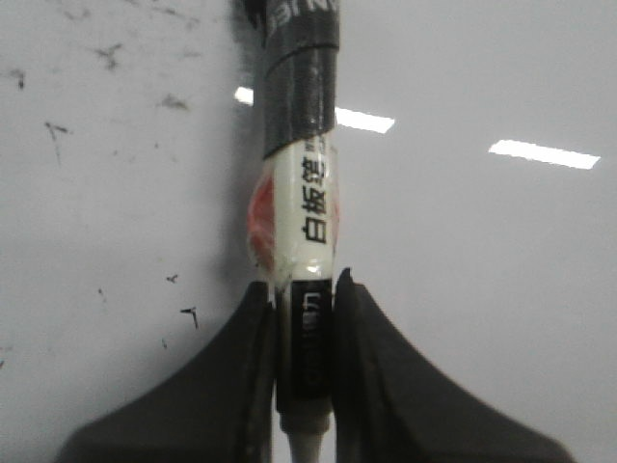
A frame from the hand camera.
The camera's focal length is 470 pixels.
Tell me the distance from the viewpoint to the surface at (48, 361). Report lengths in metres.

0.135 metres or so.

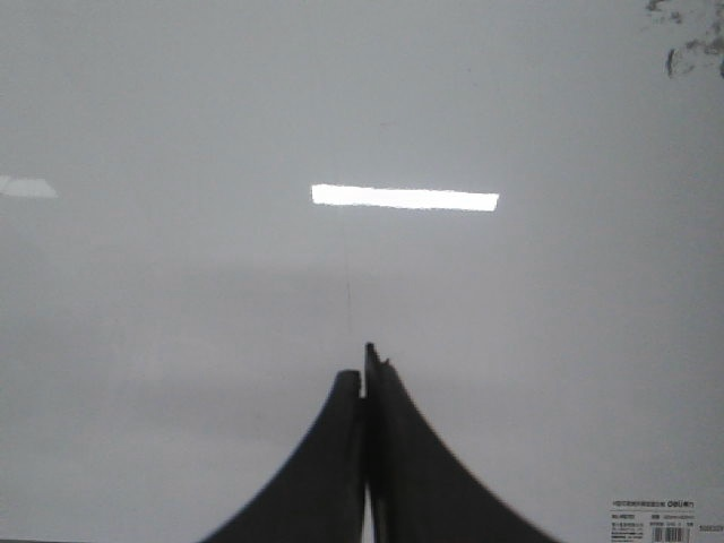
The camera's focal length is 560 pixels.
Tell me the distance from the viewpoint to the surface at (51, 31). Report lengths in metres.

0.314 metres or so.

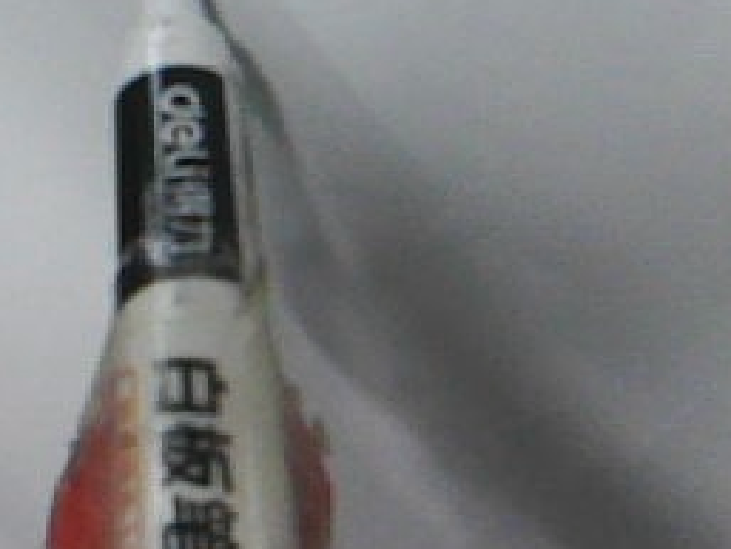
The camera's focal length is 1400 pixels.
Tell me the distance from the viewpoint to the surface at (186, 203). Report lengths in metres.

0.135 metres or so.

